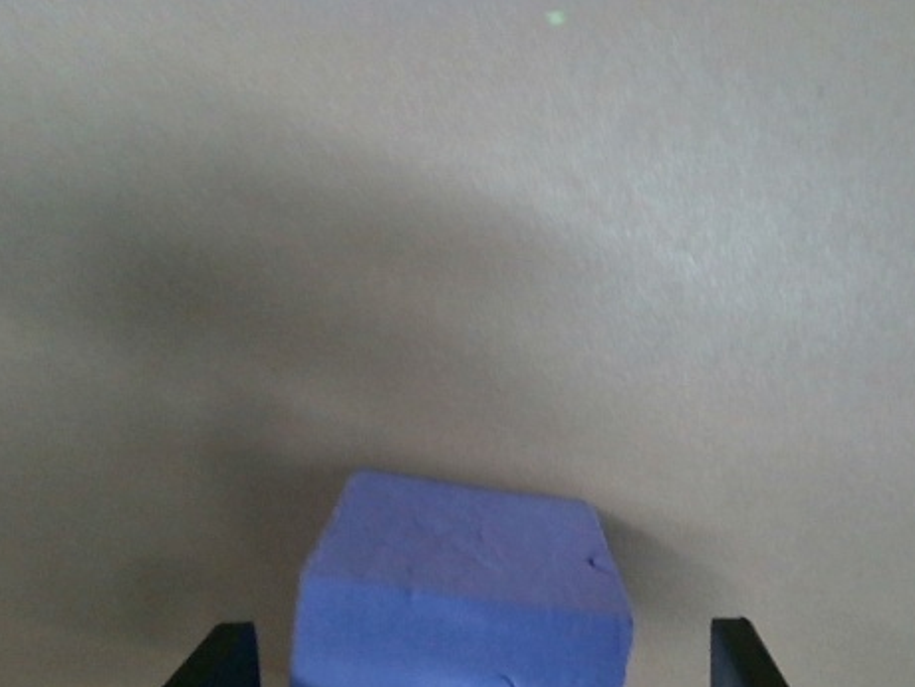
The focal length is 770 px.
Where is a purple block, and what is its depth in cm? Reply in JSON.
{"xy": [463, 636], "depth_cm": 13.1}
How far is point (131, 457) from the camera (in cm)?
18.0
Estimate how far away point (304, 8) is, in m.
0.167
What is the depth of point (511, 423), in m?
0.184
